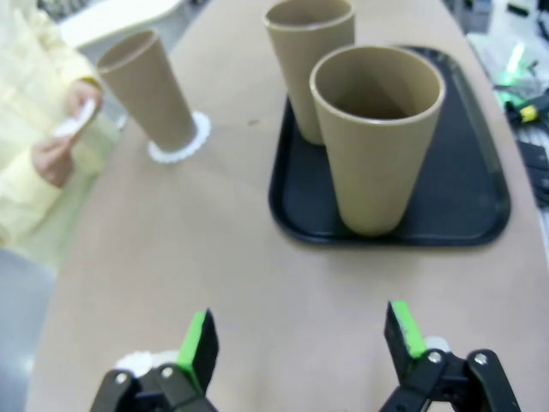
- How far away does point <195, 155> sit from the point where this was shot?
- 15.9 inches or so.
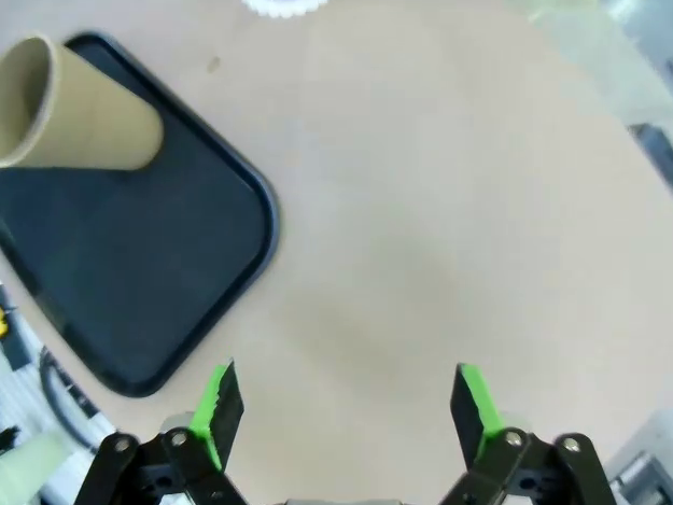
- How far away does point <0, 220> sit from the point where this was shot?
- 13.2 inches or so.
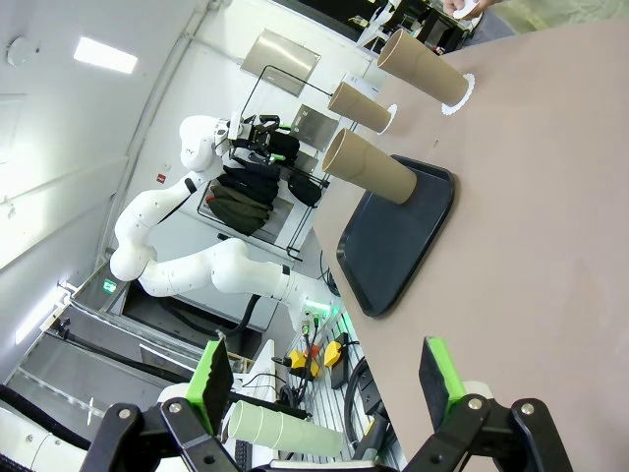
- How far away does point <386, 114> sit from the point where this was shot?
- 35.2 inches or so.
